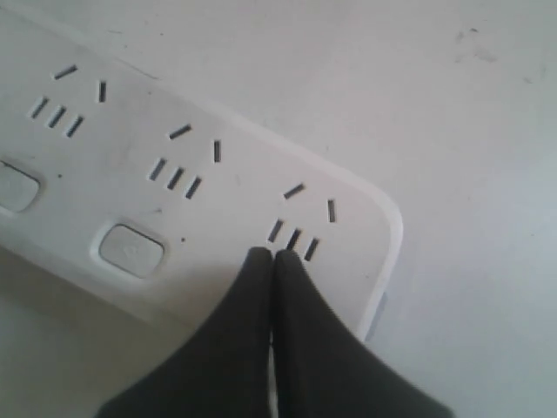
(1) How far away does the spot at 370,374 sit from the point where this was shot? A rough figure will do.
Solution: 7cm
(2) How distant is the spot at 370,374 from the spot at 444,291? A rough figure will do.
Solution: 8cm
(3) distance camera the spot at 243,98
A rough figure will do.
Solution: 16cm
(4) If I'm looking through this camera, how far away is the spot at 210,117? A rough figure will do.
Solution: 14cm
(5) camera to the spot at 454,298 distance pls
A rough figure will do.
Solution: 15cm
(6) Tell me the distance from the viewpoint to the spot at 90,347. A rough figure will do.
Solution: 13cm
